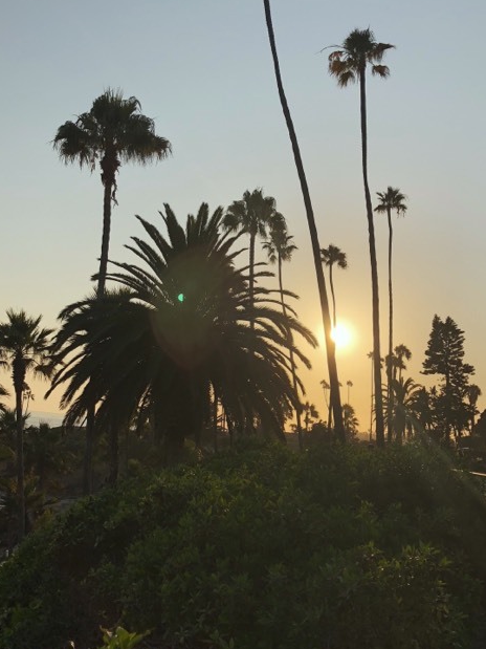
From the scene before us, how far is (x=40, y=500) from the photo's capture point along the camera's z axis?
44308 mm

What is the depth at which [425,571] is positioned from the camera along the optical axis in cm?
629

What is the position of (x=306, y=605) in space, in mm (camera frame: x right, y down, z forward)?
(479, 2121, 6034)

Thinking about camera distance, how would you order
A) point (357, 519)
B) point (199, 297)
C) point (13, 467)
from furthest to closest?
point (13, 467) → point (199, 297) → point (357, 519)

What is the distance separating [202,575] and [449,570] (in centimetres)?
222

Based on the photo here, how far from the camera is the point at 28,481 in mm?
42951

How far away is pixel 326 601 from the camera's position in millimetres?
5973

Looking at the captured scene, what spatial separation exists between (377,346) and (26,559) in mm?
32416

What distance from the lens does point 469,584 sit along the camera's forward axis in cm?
754

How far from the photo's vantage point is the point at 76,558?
32.1 feet

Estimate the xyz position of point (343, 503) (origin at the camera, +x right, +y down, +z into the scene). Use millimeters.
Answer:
(1113, 1993, 8866)

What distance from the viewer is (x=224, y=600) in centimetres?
631

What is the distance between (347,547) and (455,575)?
3.61ft

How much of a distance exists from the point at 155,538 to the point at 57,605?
127 cm

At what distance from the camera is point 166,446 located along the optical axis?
23.9 metres

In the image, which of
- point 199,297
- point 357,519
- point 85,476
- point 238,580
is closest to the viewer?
point 238,580

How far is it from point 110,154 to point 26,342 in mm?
11500

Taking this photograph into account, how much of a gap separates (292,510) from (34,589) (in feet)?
10.8

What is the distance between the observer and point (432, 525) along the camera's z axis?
8804mm

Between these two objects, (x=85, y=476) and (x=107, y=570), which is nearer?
(x=107, y=570)

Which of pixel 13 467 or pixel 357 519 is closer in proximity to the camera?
pixel 357 519

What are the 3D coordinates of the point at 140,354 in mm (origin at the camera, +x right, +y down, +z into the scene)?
(-2905, 864, 22685)

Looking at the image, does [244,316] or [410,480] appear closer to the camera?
[410,480]
